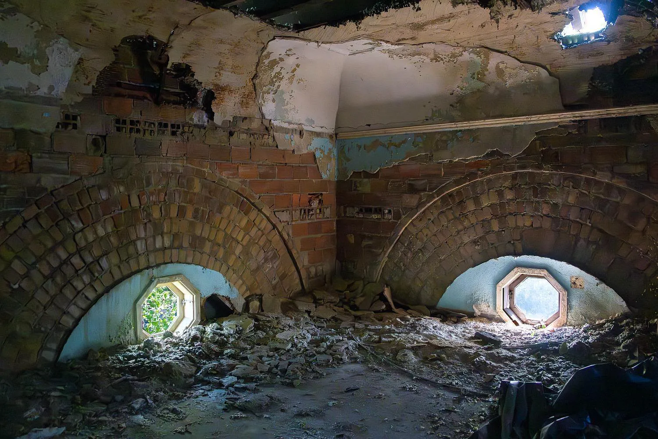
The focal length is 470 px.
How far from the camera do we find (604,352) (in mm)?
3475

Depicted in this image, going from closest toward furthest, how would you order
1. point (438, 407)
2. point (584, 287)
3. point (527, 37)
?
point (438, 407), point (527, 37), point (584, 287)

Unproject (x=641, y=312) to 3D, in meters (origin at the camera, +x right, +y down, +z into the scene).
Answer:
(2.54, 0.76, 3.78)

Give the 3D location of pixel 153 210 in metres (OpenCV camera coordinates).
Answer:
(-1.43, -0.07, 3.78)

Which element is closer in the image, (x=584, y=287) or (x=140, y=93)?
(x=140, y=93)

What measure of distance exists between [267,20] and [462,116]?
2.18 meters

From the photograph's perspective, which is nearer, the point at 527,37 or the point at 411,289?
the point at 527,37

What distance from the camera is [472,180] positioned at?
4.59 m

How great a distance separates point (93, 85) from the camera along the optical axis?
132 inches

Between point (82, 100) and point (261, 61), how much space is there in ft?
4.98

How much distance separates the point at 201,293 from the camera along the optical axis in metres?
4.21

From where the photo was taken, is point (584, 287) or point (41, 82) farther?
point (584, 287)

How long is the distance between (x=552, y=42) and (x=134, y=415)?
3.92 metres

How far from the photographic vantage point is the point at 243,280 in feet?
14.9

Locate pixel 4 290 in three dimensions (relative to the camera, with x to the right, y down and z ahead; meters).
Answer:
(-2.08, 0.45, 2.98)

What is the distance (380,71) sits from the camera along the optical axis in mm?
4750

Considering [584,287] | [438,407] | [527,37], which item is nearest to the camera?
[438,407]

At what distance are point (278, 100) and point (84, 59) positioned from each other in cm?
184

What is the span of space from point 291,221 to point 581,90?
297 cm

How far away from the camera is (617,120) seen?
383 centimetres

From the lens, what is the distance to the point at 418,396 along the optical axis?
3035 mm

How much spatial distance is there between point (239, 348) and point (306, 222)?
1.79 metres

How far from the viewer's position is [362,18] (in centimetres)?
319
